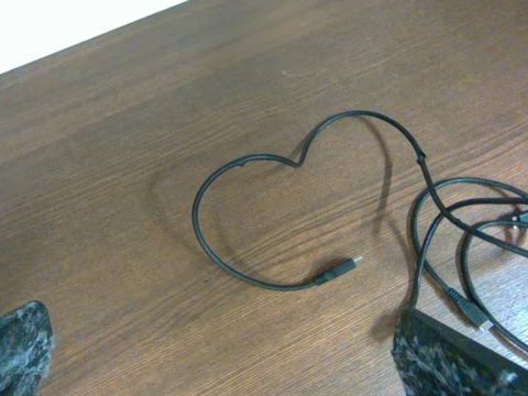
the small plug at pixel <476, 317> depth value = 13.1 inches
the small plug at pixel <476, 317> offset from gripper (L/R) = right 9.2 inches
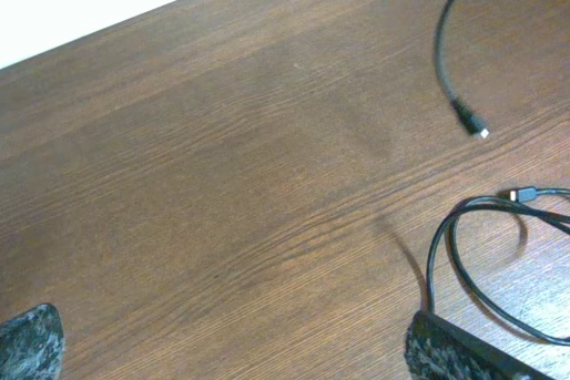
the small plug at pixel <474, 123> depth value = 16.5 inches
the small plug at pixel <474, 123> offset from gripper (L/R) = right 10.7 inches
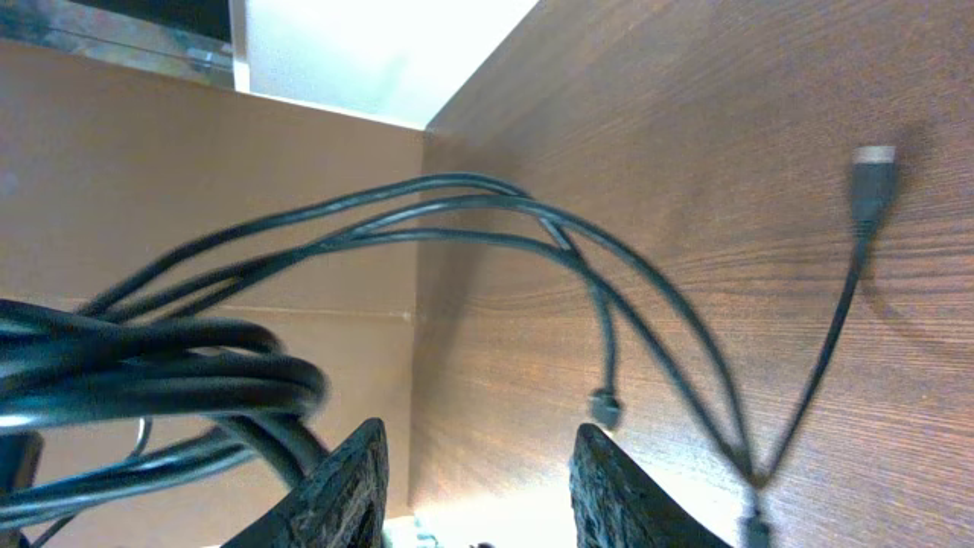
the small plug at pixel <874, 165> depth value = 11.0 inches
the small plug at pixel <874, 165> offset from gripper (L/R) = right 8.8 inches
